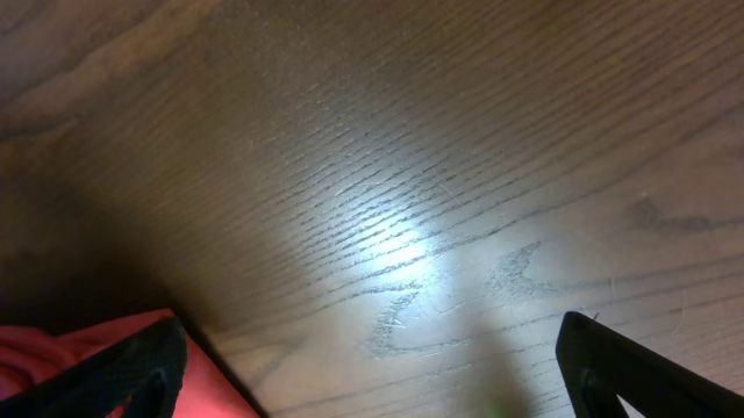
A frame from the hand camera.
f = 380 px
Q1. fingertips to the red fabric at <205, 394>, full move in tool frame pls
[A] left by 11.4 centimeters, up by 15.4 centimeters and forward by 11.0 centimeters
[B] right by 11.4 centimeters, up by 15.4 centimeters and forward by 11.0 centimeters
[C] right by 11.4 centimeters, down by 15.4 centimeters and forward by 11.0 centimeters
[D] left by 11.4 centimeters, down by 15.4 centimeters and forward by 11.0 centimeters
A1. D

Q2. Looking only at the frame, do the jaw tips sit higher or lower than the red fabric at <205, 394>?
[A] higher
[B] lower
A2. A

